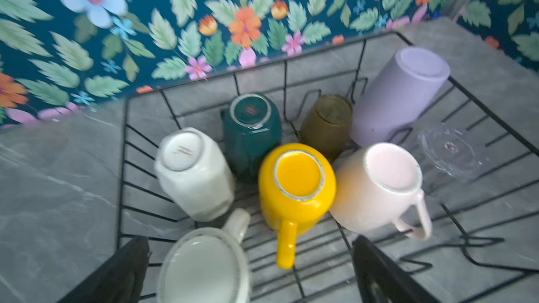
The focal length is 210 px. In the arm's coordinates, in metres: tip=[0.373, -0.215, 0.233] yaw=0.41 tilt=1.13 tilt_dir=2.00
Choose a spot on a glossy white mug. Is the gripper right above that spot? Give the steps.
Glossy white mug: pixel (203, 270)
Going straight down, the gripper lands at: (255, 284)
Error right in the image ≈ -0.046 m
Error up in the image ≈ 0.005 m
Image right, in the arm's axes = (cos(yaw), sin(yaw)) = (cos(0.41), sin(0.41)) = (0.917, 0.399)
Image up, in the arm's axes = (-sin(yaw), cos(yaw)) = (-0.399, 0.917)
Move = error right × image right + error up × image up = -0.046 × (0.917, 0.399) + 0.005 × (-0.399, 0.917) = (-0.044, -0.014) m
Target = tip + move = (0.373, -0.215) + (-0.044, -0.014) = (0.329, -0.229) m
Distance to move = √((-0.044)² + (-0.014)²) = 0.046 m
Lined up (within 0.02 m)? 0.046 ≥ 0.02, so no
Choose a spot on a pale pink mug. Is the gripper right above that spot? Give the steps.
Pale pink mug: pixel (374, 186)
Going straight down, the gripper lands at: (255, 284)
Error right in the image ≈ 0.117 m
Error up in the image ≈ 0.063 m
Image right, in the arm's axes = (cos(yaw), sin(yaw)) = (cos(0.41), sin(0.41)) = (0.917, 0.399)
Image up, in the arm's axes = (-sin(yaw), cos(yaw)) = (-0.399, 0.917)
Move = error right × image right + error up × image up = 0.117 × (0.917, 0.399) + 0.063 × (-0.399, 0.917) = (0.082, 0.104) m
Target = tip + move = (0.373, -0.215) + (0.082, 0.104) = (0.455, -0.111) m
Distance to move = √(0.082² + 0.104²) = 0.132 m
Lined up (within 0.02 m)? 0.132 ≥ 0.02, so no
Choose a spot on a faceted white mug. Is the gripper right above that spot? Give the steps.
Faceted white mug: pixel (194, 173)
Going straight down, the gripper lands at: (255, 284)
Error right in the image ≈ -0.058 m
Error up in the image ≈ 0.078 m
Image right, in the arm's axes = (cos(yaw), sin(yaw)) = (cos(0.41), sin(0.41)) = (0.917, 0.399)
Image up, in the arm's axes = (-sin(yaw), cos(yaw)) = (-0.399, 0.917)
Move = error right × image right + error up × image up = -0.058 × (0.917, 0.399) + 0.078 × (-0.399, 0.917) = (-0.084, 0.048) m
Target = tip + move = (0.373, -0.215) + (-0.084, 0.048) = (0.289, -0.167) m
Distance to move = √((-0.084)² + 0.048²) = 0.097 m
Lined up (within 0.02 m)? 0.097 ≥ 0.02, so no
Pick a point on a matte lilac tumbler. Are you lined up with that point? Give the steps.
Matte lilac tumbler: pixel (396, 96)
Going straight down, the gripper lands at: (255, 284)
Error right in the image ≈ 0.180 m
Error up in the image ≈ 0.168 m
Image right, in the arm's axes = (cos(yaw), sin(yaw)) = (cos(0.41), sin(0.41)) = (0.917, 0.399)
Image up, in the arm's axes = (-sin(yaw), cos(yaw)) = (-0.399, 0.917)
Move = error right × image right + error up × image up = 0.180 × (0.917, 0.399) + 0.168 × (-0.399, 0.917) = (0.098, 0.226) m
Target = tip + move = (0.373, -0.215) + (0.098, 0.226) = (0.471, 0.011) m
Distance to move = √(0.098² + 0.226²) = 0.246 m
Lined up (within 0.02 m)? 0.246 ≥ 0.02, so no
